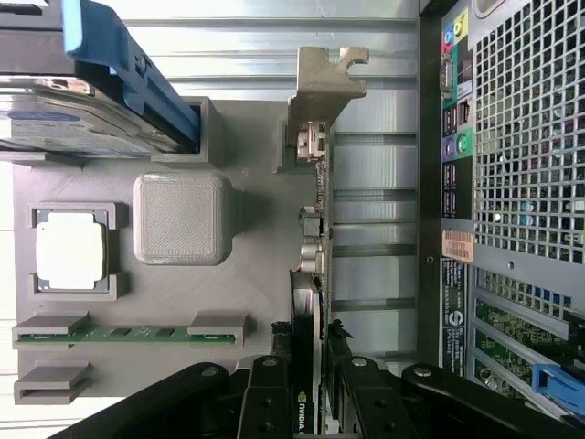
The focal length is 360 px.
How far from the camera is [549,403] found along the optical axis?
0.503 feet

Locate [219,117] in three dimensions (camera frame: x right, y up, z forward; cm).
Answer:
(-4.7, 6.9, 23.5)

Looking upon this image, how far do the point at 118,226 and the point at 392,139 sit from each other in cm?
19.7

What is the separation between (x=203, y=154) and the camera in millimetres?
207

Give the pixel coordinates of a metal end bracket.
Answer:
(322,84)

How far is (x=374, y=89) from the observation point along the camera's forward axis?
0.253 metres

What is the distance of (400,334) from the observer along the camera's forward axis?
0.861 ft

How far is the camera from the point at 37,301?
0.801ft

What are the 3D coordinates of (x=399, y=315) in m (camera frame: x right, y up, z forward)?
(0.079, -0.067, 0.262)

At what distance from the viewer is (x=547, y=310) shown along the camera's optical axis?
0.150 meters

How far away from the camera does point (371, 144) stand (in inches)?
10.05

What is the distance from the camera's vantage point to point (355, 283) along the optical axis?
0.854 feet

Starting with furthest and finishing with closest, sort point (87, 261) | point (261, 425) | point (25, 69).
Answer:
point (87, 261), point (25, 69), point (261, 425)

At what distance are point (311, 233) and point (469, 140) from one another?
0.393 ft

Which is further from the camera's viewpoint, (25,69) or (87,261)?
(87,261)

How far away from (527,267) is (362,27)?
0.190 meters

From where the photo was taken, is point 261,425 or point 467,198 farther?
point 467,198

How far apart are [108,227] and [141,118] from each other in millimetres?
126
